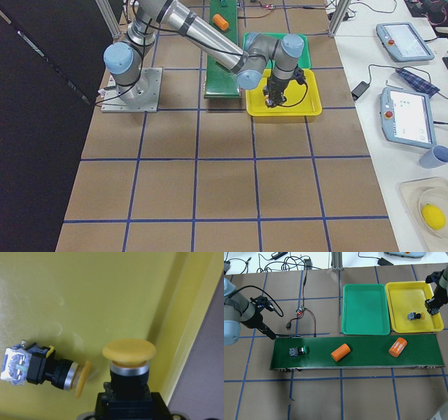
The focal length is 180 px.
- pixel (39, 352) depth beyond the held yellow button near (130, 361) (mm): 40
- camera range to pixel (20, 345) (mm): 178
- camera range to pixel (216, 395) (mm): 217
